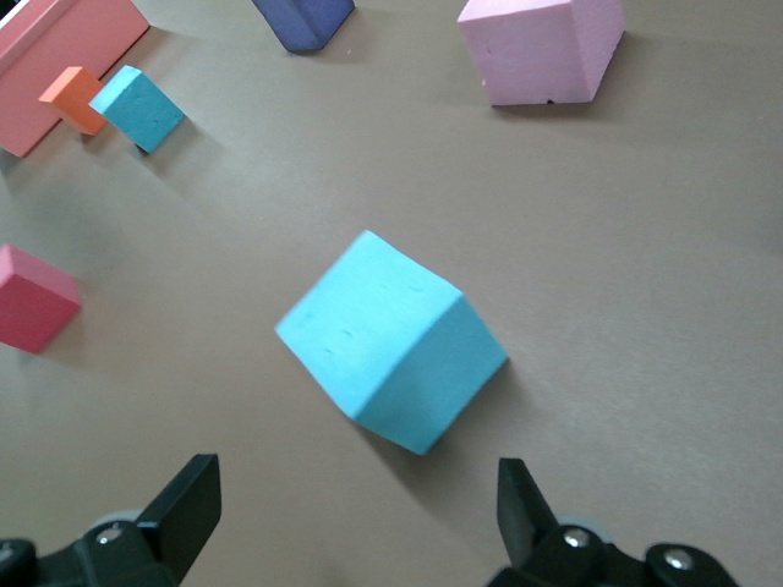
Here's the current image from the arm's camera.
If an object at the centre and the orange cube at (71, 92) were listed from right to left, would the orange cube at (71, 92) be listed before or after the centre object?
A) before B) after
B)

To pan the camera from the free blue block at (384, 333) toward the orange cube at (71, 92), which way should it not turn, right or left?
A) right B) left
A)

